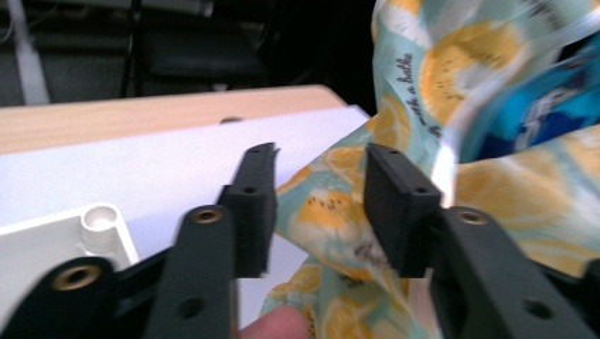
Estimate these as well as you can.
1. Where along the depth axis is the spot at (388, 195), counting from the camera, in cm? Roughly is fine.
9
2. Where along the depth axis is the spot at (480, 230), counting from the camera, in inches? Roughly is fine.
3
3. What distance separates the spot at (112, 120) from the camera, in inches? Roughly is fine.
13
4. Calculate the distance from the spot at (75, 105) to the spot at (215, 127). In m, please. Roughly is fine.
0.16
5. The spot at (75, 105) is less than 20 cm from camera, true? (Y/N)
N.
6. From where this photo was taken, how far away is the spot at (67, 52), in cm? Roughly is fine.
140
